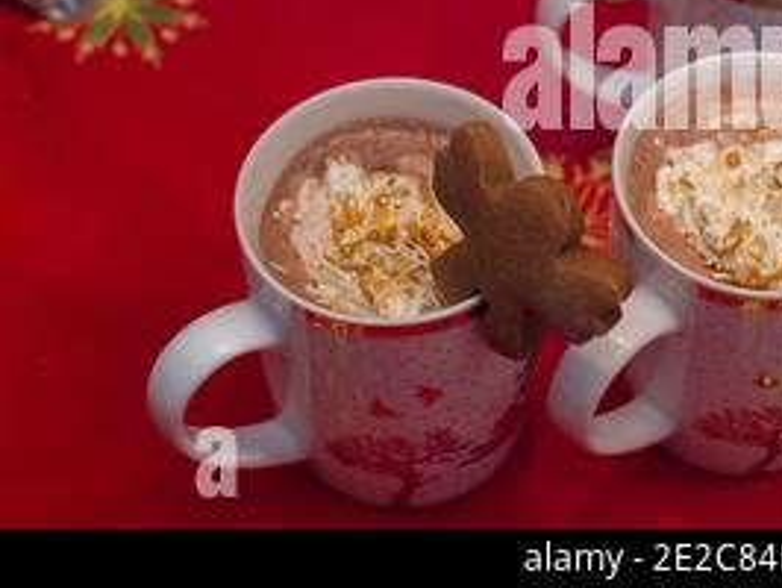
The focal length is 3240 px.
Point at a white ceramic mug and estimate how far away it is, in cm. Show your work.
Position in the image: (724, 333)
Edges: (698, 465), (774, 54)
Size in pixels = √((774 − 698)² + (465 − 54)²) = 418 px
True size ≈ 12.2 cm
Distance from the camera = focal length × true size / size in pixels = 3240 × 12.2 / 418 = 94.6 cm
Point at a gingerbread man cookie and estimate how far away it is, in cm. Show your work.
Position in the image: (518, 248)
Edges: (451, 139), (583, 339)
Size in pixels = √((583 − 451)² + (339 − 139)²) = 240 px
True size ≈ 6.6 cm
Distance from the camera = focal length × true size / size in pixels = 3240 × 6.6 / 240 = 89.1 cm
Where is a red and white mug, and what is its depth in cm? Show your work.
Position in the image: (348, 360)
Edges: (333, 89), (371, 504)
Size in pixels = √((371 − 333)² + (504 − 89)²) = 417 px
True size ≈ 12.0 cm
Distance from the camera = focal length × true size / size in pixels = 3240 × 12.0 / 417 = 93.2 cm
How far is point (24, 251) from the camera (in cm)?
100.8
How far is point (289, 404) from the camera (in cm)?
94.6
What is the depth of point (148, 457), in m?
0.970
